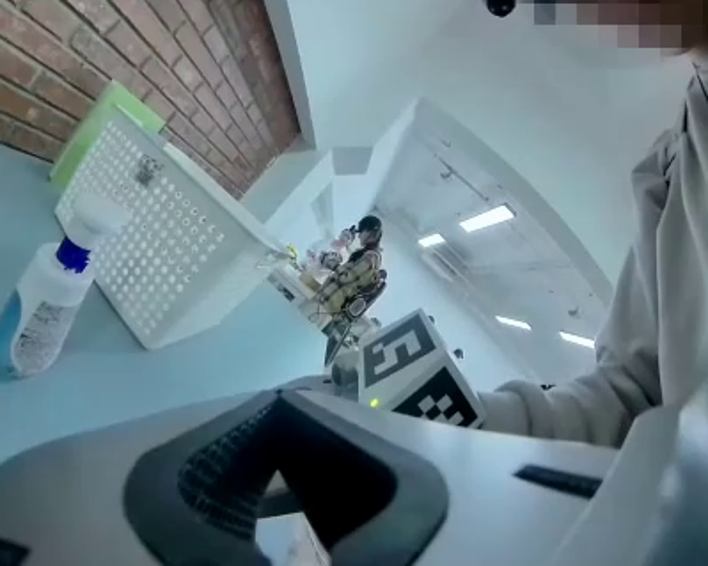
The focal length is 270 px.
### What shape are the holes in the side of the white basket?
The holes in the basket are small and round.

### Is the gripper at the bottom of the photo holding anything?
No object can clearly be seen held in the gripper.

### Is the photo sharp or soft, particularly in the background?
The photo looks soft and a bit blurry, and fine details in the background are hard to make out.

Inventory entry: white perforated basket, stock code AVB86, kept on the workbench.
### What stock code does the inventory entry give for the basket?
AVB86

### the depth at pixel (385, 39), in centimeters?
99.0 centimetres

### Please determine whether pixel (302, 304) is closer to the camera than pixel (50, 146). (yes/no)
no

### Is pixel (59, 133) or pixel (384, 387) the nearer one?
pixel (384, 387)

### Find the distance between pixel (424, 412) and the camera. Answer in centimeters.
15.6 centimetres

